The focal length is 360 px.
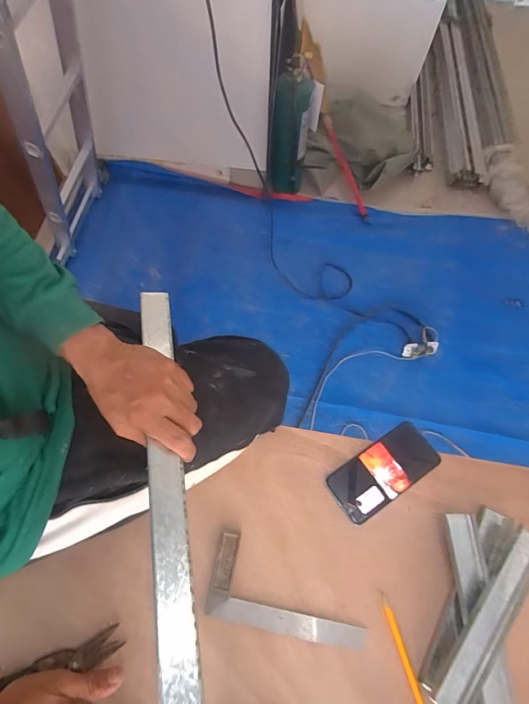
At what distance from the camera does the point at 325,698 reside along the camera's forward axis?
0.400 meters

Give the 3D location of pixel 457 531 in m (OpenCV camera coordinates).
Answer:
(0.249, 0.233, 0.466)

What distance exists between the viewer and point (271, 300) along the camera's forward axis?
138.2 cm

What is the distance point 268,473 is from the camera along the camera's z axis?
50.1 centimetres

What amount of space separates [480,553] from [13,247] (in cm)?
64.9

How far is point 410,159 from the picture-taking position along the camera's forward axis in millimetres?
1487

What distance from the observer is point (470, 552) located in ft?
1.498

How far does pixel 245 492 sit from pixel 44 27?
1369mm

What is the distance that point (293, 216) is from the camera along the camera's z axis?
150.9 centimetres

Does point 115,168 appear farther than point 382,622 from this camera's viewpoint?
Yes

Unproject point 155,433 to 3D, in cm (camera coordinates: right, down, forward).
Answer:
(-11.6, 8.6, 37.2)

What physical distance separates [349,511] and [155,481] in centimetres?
26.5

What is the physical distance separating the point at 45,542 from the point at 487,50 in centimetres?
261.8

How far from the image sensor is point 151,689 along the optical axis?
39.1cm

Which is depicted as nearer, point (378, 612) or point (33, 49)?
point (378, 612)

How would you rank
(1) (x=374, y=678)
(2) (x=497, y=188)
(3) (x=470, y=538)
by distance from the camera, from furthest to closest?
(2) (x=497, y=188), (3) (x=470, y=538), (1) (x=374, y=678)

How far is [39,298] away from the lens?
37.4 cm

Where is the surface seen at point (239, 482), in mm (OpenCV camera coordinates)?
(-36, 183, 493)

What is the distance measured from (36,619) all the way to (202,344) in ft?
1.318

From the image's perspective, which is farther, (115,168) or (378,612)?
(115,168)

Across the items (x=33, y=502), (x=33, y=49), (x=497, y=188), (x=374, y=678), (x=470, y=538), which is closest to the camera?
(x=33, y=502)

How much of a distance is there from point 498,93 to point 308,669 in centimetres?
266.0

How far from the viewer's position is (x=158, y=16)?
38.10 inches
